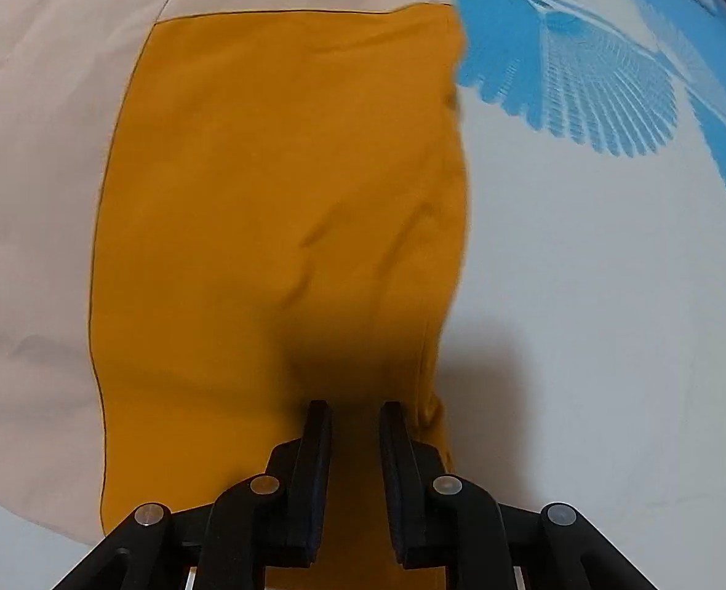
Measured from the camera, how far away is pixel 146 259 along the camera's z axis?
0.133 m

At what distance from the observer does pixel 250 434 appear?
0.410ft

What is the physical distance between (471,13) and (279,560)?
0.283 meters

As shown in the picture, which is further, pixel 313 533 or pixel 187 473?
pixel 187 473

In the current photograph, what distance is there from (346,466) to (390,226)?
9.0 cm

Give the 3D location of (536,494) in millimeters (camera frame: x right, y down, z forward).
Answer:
(77, 87, 138)

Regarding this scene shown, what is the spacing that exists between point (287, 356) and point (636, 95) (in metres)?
0.290

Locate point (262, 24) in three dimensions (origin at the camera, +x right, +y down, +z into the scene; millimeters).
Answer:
(-52, -146, 162)

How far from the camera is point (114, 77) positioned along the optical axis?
0.148 m

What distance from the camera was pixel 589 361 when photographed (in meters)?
0.152

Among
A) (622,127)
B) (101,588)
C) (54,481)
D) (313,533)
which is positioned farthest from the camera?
(622,127)

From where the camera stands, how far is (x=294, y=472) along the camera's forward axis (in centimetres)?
8.4

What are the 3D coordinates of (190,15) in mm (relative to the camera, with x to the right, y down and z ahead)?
(-97, -164, 159)

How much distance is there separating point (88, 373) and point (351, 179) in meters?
0.134

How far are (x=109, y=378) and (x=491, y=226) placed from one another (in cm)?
17.3

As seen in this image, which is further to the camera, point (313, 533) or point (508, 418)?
point (508, 418)

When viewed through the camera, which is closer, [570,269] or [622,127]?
[570,269]

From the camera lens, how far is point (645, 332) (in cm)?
15.9

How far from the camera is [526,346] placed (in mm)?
150

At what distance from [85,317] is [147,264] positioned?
0.121 feet

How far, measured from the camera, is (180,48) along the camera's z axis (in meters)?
0.154

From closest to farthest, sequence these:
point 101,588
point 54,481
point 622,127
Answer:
point 101,588
point 54,481
point 622,127

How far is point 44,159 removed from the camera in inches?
5.17
